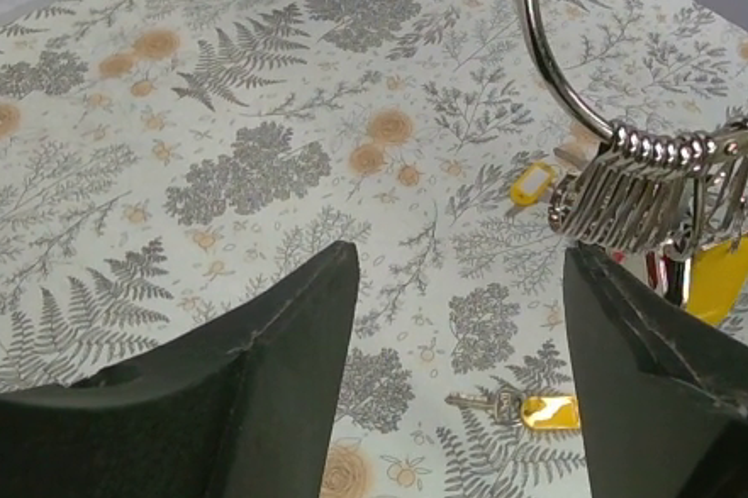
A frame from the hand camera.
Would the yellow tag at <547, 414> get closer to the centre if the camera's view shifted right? yes
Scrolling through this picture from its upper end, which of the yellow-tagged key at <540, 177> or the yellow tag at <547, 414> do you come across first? the yellow-tagged key
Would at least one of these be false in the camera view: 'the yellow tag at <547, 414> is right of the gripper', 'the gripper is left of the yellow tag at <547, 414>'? no
